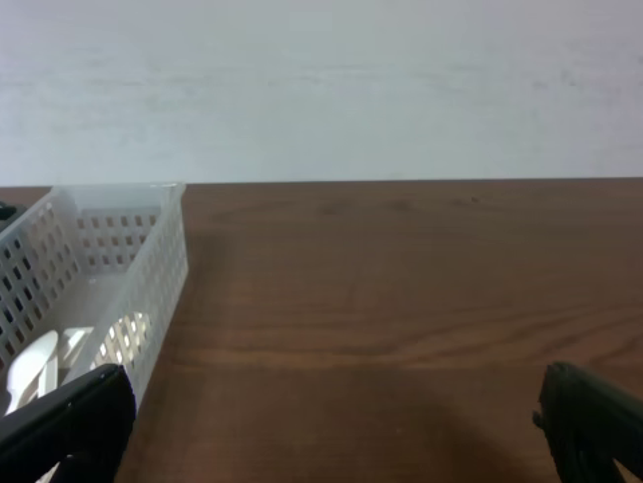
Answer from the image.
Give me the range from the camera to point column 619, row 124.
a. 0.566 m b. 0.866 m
a
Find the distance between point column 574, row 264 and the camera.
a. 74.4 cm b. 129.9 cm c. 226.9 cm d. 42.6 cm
d
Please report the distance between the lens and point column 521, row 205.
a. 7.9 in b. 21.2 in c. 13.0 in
b
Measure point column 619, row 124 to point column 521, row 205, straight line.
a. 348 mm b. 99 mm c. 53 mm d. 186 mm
d
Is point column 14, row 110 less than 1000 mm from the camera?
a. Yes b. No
a
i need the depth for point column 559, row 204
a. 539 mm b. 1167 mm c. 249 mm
a
